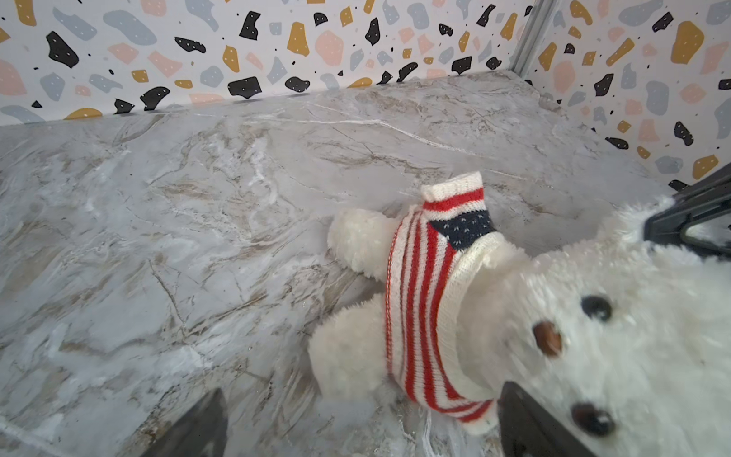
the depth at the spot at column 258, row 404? 26.0 cm or so.
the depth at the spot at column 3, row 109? 44.9 cm or so.
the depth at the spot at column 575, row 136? 59.3 cm or so.
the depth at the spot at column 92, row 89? 47.8 cm or so.
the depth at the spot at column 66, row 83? 46.0 cm or so.
